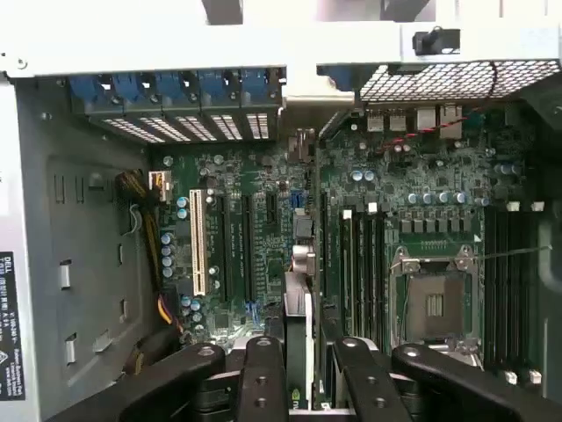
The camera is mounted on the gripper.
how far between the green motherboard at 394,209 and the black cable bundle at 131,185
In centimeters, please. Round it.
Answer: About 21 centimetres.
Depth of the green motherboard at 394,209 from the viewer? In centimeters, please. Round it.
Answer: About 29 centimetres.
